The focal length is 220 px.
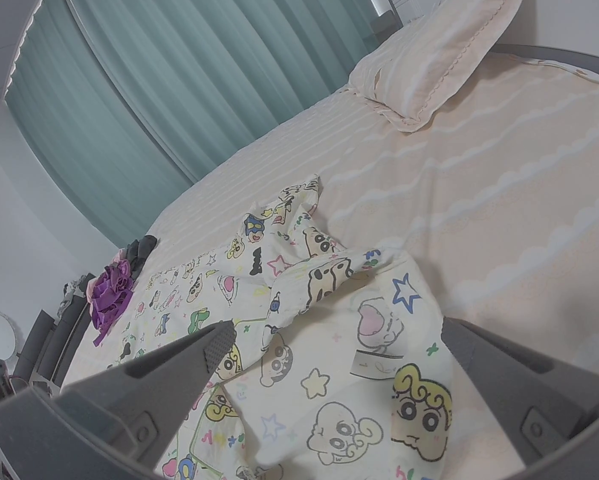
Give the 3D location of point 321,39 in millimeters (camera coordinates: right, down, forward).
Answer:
(95, -1205, 1011)

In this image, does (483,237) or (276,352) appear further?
(276,352)

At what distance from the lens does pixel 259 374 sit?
0.592ft

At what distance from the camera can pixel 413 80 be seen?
0.933 ft

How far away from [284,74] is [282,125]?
456mm

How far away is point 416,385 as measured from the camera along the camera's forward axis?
0.09 metres

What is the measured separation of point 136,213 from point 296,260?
7.872ft

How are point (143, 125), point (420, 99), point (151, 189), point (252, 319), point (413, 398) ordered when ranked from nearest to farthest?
1. point (413, 398)
2. point (252, 319)
3. point (420, 99)
4. point (143, 125)
5. point (151, 189)

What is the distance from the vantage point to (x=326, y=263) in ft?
0.55

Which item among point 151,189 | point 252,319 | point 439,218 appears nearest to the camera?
point 439,218

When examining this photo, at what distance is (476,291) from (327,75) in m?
1.50

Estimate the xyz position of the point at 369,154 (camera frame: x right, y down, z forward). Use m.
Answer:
(0.107, -0.132, 0.314)

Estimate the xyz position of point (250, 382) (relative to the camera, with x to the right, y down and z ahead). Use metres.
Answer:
(-0.046, 0.126, 0.179)

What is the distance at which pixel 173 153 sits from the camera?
1.50m

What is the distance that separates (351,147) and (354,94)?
0.43m

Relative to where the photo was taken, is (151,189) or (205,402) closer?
(205,402)

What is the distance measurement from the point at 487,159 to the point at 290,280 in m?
0.24

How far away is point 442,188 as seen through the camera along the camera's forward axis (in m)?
0.19

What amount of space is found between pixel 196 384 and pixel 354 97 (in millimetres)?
774

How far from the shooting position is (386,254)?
0.14 meters

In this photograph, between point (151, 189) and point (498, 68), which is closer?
point (498, 68)

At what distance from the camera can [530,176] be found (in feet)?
0.42

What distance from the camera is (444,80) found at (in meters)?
0.26
